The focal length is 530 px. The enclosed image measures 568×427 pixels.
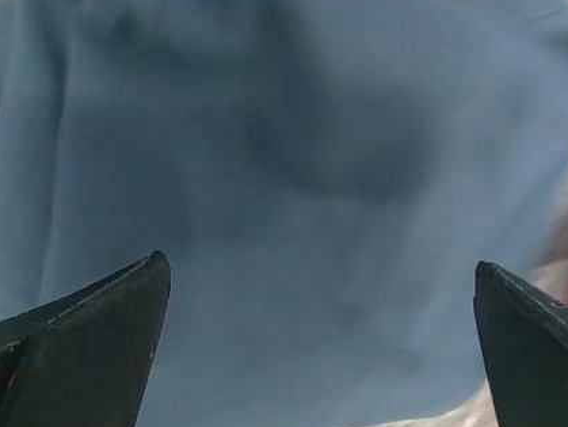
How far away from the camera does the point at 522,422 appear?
10.4 centimetres

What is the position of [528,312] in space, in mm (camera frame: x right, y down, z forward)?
(48, 20, 101)

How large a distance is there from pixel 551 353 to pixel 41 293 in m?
0.165

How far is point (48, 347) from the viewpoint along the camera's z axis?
9.4cm

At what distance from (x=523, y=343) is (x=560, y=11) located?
208 millimetres

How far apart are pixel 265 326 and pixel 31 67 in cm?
13.2

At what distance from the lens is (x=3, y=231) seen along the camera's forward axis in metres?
0.182

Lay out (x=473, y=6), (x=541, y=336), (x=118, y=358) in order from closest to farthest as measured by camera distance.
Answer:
(x=541, y=336)
(x=118, y=358)
(x=473, y=6)

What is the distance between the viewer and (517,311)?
10.7 cm

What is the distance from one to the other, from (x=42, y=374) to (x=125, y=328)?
0.033m

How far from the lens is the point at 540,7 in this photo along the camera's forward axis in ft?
0.784

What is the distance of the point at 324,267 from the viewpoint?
0.234 metres

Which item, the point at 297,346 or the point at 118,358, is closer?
the point at 118,358

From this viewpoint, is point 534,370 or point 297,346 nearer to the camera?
point 534,370

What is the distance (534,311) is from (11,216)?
161 mm

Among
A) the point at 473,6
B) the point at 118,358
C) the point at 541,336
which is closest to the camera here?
the point at 541,336

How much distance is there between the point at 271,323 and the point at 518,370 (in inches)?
5.46

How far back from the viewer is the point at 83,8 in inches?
6.43

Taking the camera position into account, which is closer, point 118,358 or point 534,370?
point 534,370

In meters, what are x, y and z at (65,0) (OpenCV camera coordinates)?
(-0.064, -0.063, 0.164)

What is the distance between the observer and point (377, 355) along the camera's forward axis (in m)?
0.268

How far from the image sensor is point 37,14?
16.4 centimetres

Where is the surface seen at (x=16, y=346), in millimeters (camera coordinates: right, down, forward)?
(-42, 21, 89)
